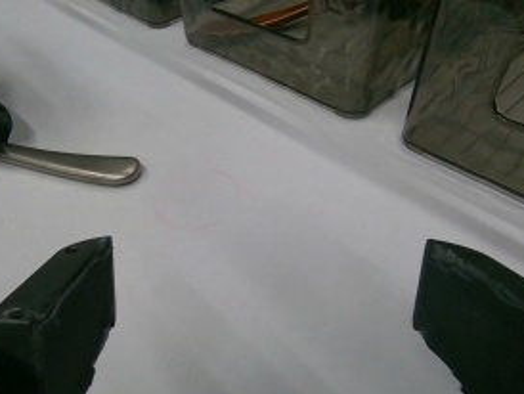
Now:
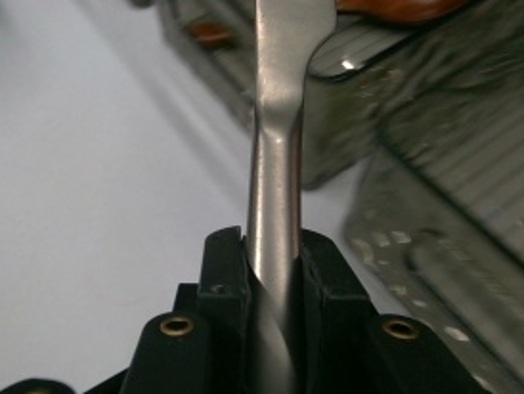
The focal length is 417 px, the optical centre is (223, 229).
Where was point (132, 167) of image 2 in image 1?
[182, 126]
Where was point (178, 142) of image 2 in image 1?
[222, 104]
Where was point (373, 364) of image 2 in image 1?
on the gripper
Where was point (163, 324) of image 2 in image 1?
on the gripper
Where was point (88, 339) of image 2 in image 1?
[169, 262]
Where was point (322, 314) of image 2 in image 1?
on the gripper
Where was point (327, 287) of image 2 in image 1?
on the gripper
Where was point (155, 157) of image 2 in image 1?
[203, 117]
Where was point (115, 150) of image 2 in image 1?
[161, 117]
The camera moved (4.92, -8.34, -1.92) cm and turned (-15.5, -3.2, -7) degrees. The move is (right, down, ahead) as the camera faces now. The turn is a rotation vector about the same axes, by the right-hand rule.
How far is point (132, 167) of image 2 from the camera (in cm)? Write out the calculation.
Same point in image 1: (182, 126)
Lens distortion: small
Corrected for the turn = (182, 126) rotated by (15.5, 3.2, 7) degrees = (224, -8)
Parallax in y = -8 − 167 = -175 px
Pixels from centre = -8 − 229 = -237 px
Depth = (focal length × move down − pixels from centre × move ahead) ÷ parallax = (417 × (-8.34) − (-237) × (-1.92)) ÷ (-175) = (-3477.78 − 455.04) ÷ (-175) = -3932.82 ÷ (-175) = 22.5 cm
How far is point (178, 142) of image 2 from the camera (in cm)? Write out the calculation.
Same point in image 1: (222, 104)
Lens distortion: small
Corrected for the turn = (222, 104) rotated by (15.5, 3.2, 7) degrees = (272, -31)
Parallax in y = -31 − 142 = -173 px
Pixels from centre = -31 − 229 = -260 px
Depth = (focal length × move down − pixels from centre × move ahead) ÷ parallax = (417 × (-8.34) − (-260) × (-1.92)) ÷ (-173) = (-3477.78 − 499.2) ÷ (-173) = -3976.98 ÷ (-173) = 23.0 cm
